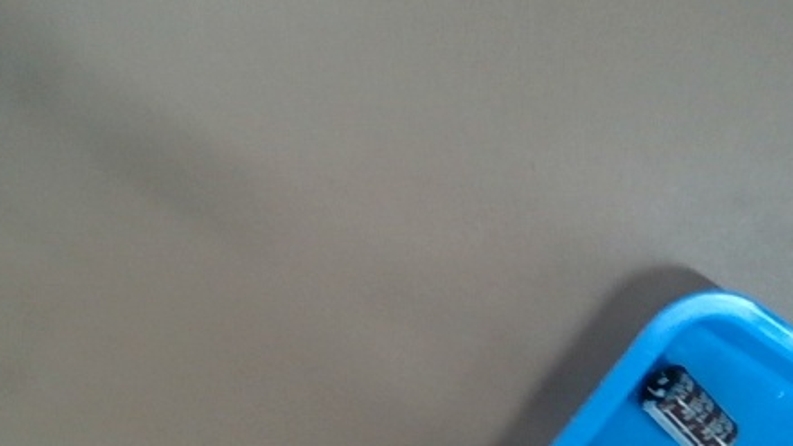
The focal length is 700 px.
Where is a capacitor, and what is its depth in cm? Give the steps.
Location: (689, 410)
Edge pixels: (668, 434), (707, 394)
Span in pixels = sqrt((707 - 668)^2 + (434 - 394)^2) = 56 px
Real span ≈ 2.8 cm
Distance = focal length * real span / span in pixels = 700 * 2.8 / 56 = 35.0 cm
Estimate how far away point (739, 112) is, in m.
0.34
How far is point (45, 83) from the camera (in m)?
0.34
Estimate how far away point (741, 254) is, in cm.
36.2
